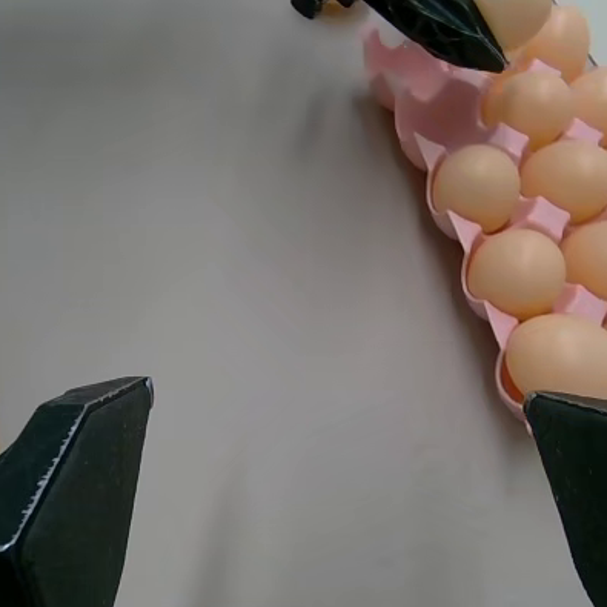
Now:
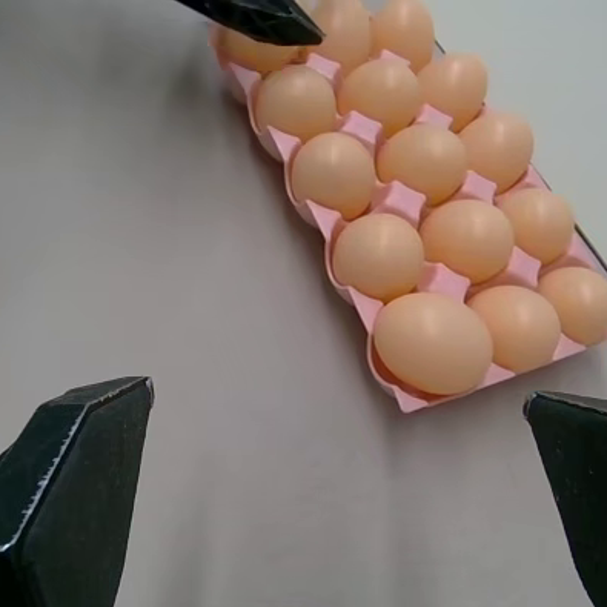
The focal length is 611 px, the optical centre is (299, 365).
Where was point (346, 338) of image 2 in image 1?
[472, 351]
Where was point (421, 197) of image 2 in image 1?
[565, 215]
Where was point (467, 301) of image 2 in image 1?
[606, 326]
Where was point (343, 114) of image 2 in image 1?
[489, 125]
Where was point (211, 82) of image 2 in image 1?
[356, 86]
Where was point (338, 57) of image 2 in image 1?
hidden
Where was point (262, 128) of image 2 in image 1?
[406, 134]
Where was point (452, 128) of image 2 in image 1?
[602, 144]
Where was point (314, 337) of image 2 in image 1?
[440, 347]
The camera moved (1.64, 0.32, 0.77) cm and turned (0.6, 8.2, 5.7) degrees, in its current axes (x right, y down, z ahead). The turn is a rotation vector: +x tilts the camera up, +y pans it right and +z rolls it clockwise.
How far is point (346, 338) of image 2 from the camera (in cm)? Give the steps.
In image 1: (472, 351)
Lens distortion: small
Corrected for the turn = (472, 351) rotated by (-0.6, -8.2, -5.7) degrees = (379, 345)
Parallax in x = 379 - 346 = 33 px
Pixels from centre = 379 - 299 = 80 px
Depth = (focal length · move right - pixels from centre · move ahead) / parallax = (611 · 1.64 - 80 · 0.77) / 33 = (1002.04 - 61.6) / 33 = 940.44 / 33 = 28.5 cm
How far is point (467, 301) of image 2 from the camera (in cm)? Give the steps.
In image 1: (606, 326)
Lens distortion: small
Corrected for the turn = (606, 326) rotated by (-0.6, -8.2, -5.7) degrees = (498, 310)
Parallax in x = 498 - 467 = 31 px
Pixels from centre = 498 - 299 = 199 px
Depth = (focal length · move right - pixels from centre · move ahead) / parallax = (611 · 1.64 - 199 · 0.77) / 31 = (1002.04 - 153.23) / 31 = 848.81 / 31 = 27.4 cm
